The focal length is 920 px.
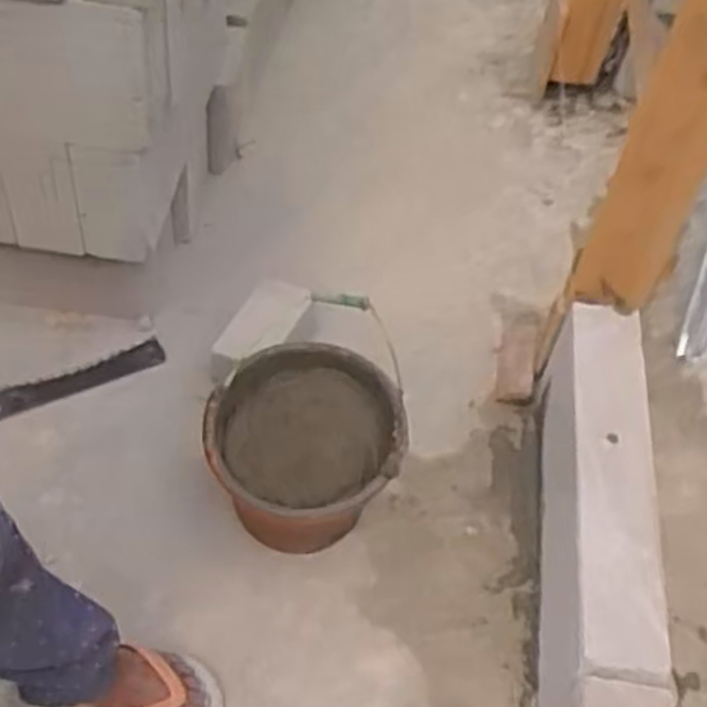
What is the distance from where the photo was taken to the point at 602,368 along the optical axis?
133.1 cm

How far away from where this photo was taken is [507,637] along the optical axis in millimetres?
1265

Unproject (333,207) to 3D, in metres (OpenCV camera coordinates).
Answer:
(-0.042, -0.296, 1.932)

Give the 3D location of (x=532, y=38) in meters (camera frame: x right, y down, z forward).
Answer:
(0.432, -0.756, 2.346)

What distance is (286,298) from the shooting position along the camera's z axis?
1.539 m

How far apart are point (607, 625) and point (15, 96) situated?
98.8 centimetres

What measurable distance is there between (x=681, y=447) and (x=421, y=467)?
448 millimetres

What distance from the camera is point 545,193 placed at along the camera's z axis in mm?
1974

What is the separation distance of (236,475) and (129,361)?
17.64 inches

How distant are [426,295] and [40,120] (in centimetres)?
78.3

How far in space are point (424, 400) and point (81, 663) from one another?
0.745m

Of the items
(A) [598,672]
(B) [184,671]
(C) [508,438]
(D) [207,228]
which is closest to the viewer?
(A) [598,672]

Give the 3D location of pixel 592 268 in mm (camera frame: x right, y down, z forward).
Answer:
(359, -125, 1431)

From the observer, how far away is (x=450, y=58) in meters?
2.327

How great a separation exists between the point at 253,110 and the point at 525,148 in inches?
23.14

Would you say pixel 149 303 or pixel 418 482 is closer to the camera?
pixel 418 482

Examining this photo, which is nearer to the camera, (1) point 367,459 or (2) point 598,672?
(2) point 598,672

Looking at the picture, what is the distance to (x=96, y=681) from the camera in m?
1.047

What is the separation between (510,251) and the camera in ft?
5.902

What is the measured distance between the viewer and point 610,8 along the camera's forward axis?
215.6 centimetres

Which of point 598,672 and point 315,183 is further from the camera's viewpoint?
point 315,183

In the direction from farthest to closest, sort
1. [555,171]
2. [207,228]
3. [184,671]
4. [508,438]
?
[555,171]
[207,228]
[508,438]
[184,671]

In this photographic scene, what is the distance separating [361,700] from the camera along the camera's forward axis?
3.895ft
